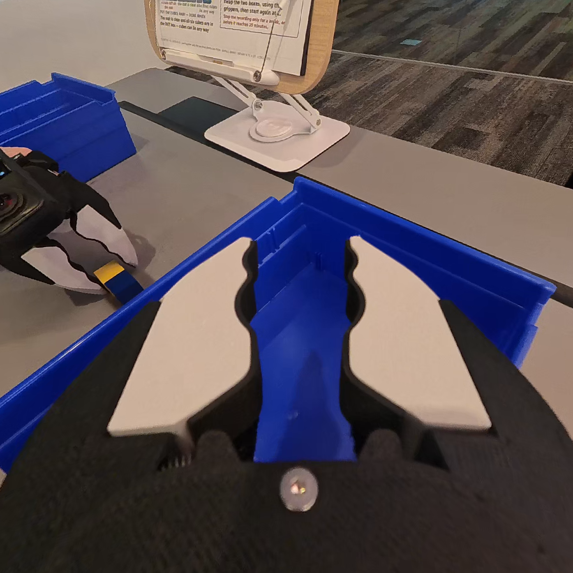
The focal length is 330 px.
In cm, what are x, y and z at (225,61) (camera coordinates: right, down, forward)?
(-7.6, -28.7, 39.9)

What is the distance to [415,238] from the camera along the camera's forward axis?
9.53 inches

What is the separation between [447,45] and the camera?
252.2cm

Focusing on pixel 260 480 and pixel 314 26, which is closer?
pixel 260 480

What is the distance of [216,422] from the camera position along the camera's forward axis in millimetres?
72

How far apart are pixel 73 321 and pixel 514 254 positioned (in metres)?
0.469

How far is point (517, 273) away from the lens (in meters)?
0.202

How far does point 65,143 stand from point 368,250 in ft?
1.786

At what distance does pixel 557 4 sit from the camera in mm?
2780

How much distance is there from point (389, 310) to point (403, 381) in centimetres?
2.3

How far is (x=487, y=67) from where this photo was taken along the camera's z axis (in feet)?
7.132

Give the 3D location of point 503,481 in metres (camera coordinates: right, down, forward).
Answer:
(0.036, 0.032, 0.056)

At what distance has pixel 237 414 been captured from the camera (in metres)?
0.076

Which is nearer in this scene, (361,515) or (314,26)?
(361,515)

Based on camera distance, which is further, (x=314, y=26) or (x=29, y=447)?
(x=314, y=26)

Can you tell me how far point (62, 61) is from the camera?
2.384 metres

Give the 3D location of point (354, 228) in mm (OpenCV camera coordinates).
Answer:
(61, -52, 283)

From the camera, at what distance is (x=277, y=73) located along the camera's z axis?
364mm

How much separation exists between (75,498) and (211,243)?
0.702 ft

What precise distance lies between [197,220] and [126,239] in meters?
0.103
